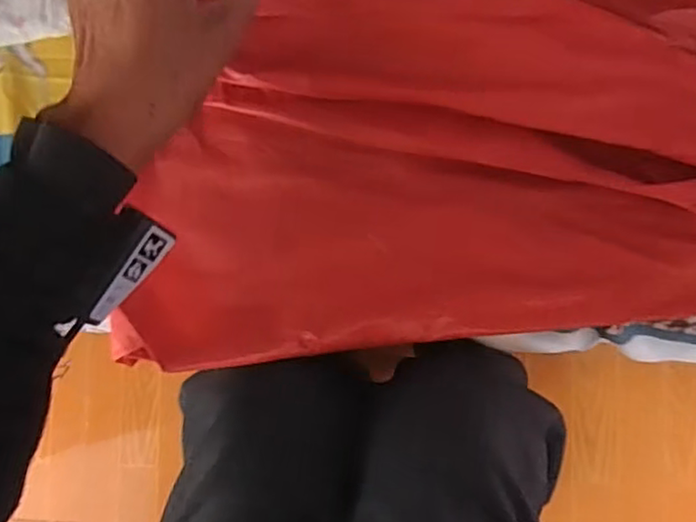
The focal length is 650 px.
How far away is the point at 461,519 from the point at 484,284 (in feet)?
0.47

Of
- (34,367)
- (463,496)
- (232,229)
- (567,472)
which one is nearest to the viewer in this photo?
(34,367)

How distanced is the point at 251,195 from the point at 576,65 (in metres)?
0.21

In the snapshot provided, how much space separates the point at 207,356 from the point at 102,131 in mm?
162

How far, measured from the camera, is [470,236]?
407 millimetres

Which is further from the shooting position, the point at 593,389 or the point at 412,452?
the point at 593,389

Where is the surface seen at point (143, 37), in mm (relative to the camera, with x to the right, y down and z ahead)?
(-98, -107, 322)

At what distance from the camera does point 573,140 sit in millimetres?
397

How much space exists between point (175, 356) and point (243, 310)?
5.4 cm

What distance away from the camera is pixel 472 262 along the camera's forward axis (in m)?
0.41

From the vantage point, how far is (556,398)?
0.89m

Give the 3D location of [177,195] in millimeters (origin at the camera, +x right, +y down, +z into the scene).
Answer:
(-112, -42, 435)

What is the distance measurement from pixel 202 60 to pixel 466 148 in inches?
6.40

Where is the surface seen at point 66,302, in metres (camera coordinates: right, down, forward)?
(-0.147, 0.023, 0.341)

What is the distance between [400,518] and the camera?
0.39m

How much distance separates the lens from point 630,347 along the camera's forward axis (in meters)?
0.49

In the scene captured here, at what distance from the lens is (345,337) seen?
1.372 ft

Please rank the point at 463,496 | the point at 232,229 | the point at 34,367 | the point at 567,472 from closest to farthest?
the point at 34,367 < the point at 463,496 < the point at 232,229 < the point at 567,472

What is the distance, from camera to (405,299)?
412 millimetres

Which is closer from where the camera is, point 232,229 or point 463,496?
point 463,496

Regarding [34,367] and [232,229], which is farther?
[232,229]

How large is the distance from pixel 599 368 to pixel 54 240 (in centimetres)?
76.6

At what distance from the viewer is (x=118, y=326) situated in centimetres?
46.5
